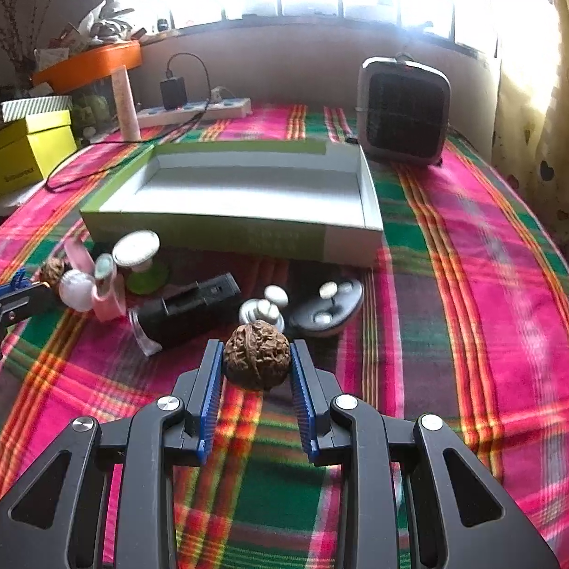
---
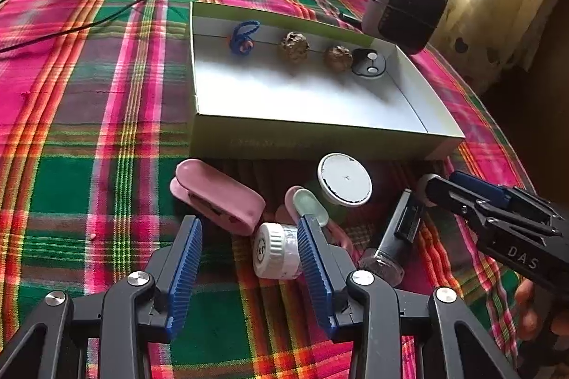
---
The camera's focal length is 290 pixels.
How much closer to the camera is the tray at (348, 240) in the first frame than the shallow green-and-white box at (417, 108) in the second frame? 93 mm
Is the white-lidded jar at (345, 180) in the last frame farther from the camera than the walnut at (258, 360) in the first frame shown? yes
